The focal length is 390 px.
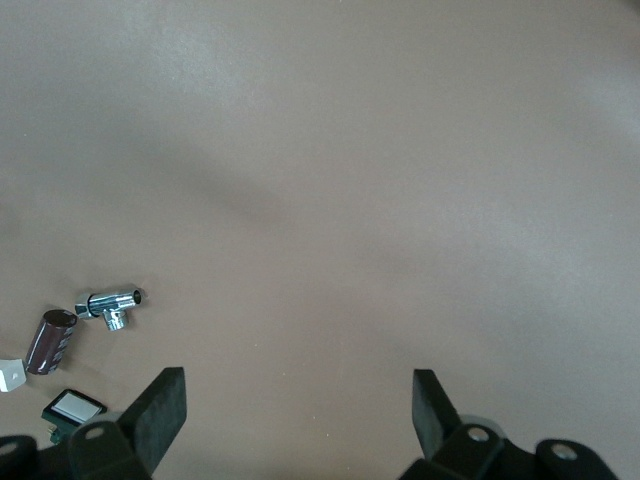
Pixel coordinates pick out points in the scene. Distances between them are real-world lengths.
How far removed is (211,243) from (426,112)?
0.774 feet

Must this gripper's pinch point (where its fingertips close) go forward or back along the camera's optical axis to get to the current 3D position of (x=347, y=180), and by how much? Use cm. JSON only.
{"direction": "forward", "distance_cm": 19.8}

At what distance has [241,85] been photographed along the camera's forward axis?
348 mm

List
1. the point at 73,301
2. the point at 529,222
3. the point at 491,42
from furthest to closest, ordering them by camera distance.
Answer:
1. the point at 73,301
2. the point at 529,222
3. the point at 491,42

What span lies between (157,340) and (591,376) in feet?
1.474

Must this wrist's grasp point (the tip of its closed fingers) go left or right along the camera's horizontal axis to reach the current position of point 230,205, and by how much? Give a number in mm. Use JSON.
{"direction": "left", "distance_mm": 78}

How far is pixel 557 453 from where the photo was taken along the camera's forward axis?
9.6cm

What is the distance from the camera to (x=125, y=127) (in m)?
0.358

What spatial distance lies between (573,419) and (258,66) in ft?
1.557

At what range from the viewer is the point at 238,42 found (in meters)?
0.341

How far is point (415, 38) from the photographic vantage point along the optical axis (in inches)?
13.22

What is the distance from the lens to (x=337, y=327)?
392 millimetres

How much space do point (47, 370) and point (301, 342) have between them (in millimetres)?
258

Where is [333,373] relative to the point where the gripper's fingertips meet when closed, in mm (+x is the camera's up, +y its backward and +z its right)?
(-72, -238, 21)

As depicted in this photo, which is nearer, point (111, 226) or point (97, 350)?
point (111, 226)

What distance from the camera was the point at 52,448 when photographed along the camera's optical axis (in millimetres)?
105

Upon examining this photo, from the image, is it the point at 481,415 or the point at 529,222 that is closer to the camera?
the point at 529,222

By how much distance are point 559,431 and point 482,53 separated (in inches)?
15.33

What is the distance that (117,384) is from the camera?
1.355 ft

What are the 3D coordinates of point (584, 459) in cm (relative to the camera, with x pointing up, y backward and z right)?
(-5.2, -9.4, 6.4)

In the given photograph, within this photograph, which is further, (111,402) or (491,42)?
(111,402)

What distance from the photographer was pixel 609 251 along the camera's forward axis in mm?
368

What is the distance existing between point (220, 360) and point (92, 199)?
0.204 metres

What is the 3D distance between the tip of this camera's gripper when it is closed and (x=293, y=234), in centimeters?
22.2

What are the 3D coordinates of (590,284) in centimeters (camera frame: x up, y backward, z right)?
(-3.9, -37.5, 26.1)

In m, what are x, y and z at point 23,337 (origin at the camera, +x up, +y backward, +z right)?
(-0.098, -0.405, -0.316)

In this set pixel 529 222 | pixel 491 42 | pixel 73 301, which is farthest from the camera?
pixel 73 301
